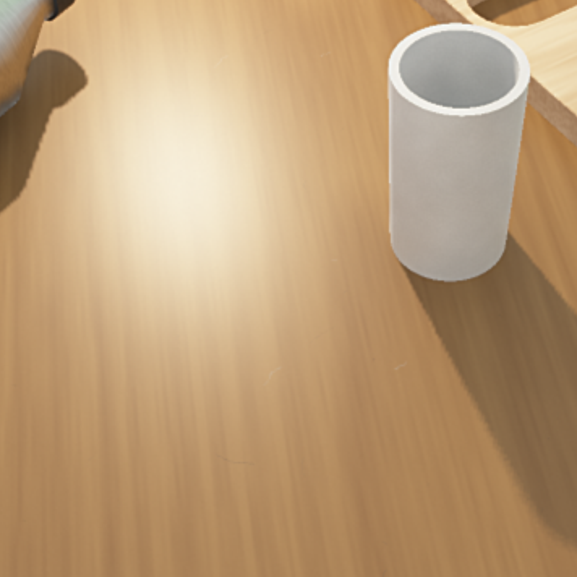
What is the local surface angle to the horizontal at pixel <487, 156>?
About 89 degrees.
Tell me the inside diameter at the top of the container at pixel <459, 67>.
About 0.044 metres.
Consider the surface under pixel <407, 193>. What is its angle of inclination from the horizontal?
About 89 degrees.
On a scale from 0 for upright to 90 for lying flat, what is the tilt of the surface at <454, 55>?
About 0 degrees.
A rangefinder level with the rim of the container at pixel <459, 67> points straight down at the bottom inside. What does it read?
About 0.088 metres.
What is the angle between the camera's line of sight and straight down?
About 40 degrees.
